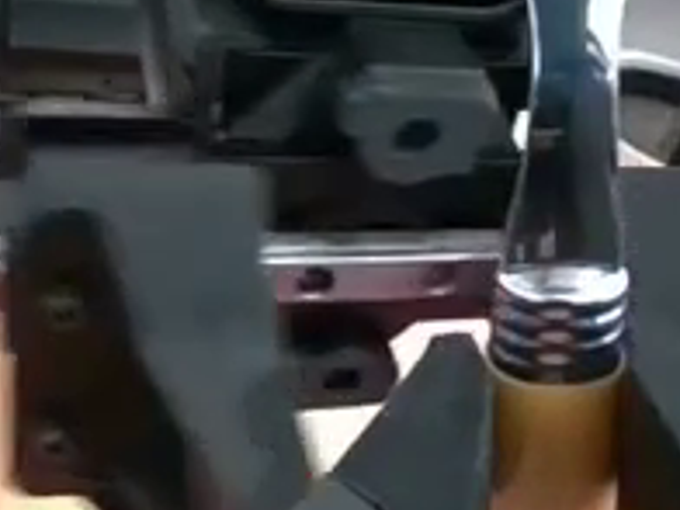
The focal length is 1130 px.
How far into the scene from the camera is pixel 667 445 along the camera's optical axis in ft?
0.265

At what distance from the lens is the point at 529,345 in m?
0.095

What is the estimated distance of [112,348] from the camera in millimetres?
134

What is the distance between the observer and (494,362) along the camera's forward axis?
0.097 meters

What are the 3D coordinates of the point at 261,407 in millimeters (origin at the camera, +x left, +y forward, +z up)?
(8, 122, -16)

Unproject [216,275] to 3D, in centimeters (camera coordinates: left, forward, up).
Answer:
(1.4, 13.3, -0.2)

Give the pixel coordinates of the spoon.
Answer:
[546, 78]

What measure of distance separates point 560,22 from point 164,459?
0.065 meters

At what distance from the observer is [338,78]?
6.63 inches

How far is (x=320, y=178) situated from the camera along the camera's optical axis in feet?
0.559

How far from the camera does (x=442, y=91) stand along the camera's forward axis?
16.5 centimetres

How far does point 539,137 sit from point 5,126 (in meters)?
0.085

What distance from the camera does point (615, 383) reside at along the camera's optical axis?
0.308ft
